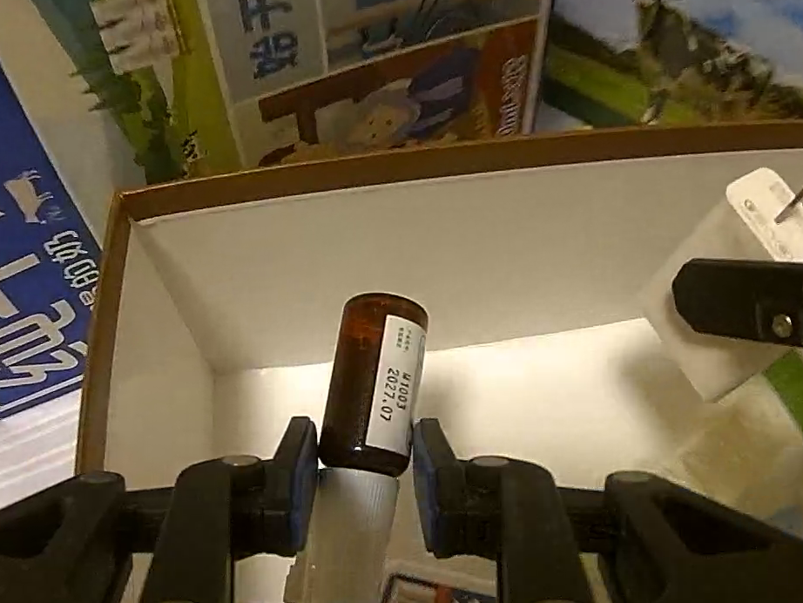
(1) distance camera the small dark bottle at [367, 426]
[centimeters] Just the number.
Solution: 14.8
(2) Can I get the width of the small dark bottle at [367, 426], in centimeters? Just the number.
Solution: 2.1
